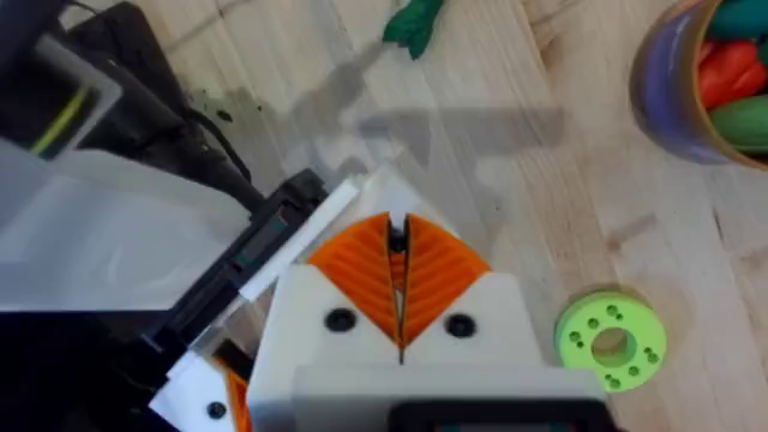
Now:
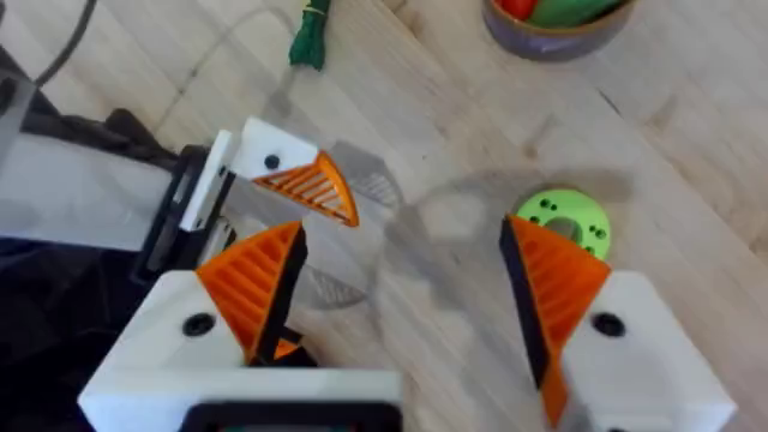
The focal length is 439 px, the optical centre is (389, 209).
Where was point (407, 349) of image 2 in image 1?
hidden
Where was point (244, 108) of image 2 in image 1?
[300, 66]
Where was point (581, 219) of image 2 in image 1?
[641, 337]
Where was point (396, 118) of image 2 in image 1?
[484, 152]
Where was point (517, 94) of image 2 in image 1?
[628, 177]
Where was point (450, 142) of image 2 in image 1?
[534, 202]
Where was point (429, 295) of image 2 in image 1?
hidden
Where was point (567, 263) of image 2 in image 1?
on the gripper
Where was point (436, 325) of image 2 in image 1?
hidden
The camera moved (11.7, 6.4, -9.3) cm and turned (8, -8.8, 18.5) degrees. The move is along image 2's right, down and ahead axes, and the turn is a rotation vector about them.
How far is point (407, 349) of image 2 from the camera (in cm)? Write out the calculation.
Match in image 1: hidden, so can't triangulate
Depth by eye ≈ 47.3 cm
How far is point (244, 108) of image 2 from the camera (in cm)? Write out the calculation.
Match in image 1: (300, 66)
Lens distortion: small
Without the rotation = (300, 66) rotated by (-8, 8.8, -18.5) degrees = (340, 156)
Disparity in x = 340 − 244 = 96 px
Pixels from centre = 340 − 389 = -49 px
Depth = (focal length × move right − pixels from centre × move ahead) ÷ disparity = (439 × 11.7 − (-49) × (-9.3)) ÷ 96 = (5136.3 − 455.7) ÷ 96 = 4680.6 ÷ 96 = 48.8 cm
